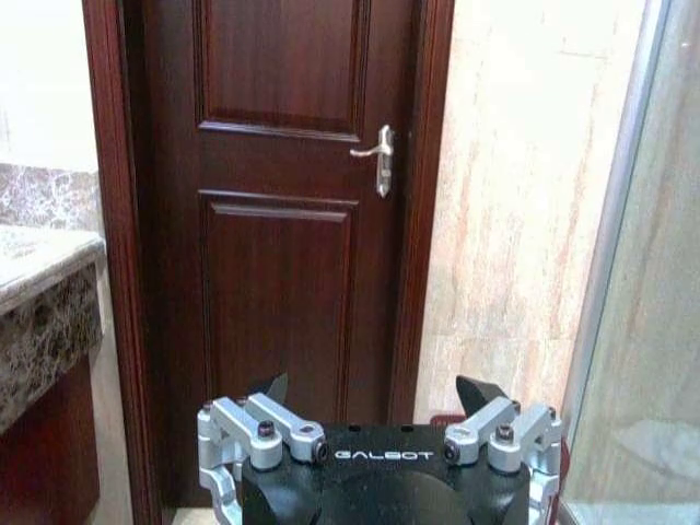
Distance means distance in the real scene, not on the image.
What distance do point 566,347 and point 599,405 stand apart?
147 millimetres

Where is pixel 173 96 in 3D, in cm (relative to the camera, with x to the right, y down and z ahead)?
(-47.5, -33.4, 93.1)

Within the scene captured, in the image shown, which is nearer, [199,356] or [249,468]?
[249,468]

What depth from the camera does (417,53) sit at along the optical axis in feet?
2.98

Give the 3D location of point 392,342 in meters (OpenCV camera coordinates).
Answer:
(0.111, 0.169, 1.048)

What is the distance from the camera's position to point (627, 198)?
968mm

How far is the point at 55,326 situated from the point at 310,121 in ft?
2.26

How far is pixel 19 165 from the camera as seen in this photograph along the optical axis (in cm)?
83.0

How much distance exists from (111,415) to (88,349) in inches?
7.42

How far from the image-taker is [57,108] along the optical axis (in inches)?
32.53

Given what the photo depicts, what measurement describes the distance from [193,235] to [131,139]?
239 mm

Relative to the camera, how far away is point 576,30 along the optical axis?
0.90 meters

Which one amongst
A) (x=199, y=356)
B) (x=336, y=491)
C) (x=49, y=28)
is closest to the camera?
(x=336, y=491)

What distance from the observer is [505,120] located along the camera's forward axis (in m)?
0.93

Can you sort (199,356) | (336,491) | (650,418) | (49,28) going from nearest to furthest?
(336,491)
(49,28)
(650,418)
(199,356)

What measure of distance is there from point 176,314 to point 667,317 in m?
1.30

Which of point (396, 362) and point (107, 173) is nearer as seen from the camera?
point (107, 173)

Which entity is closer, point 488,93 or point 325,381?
point 488,93

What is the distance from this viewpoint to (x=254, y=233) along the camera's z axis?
1024 millimetres

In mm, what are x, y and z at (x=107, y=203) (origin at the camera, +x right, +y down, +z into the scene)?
(-599, -114, 860)

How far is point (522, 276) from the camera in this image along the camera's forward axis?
3.366 feet

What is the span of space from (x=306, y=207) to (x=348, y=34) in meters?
0.36

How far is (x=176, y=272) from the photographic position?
102.5cm
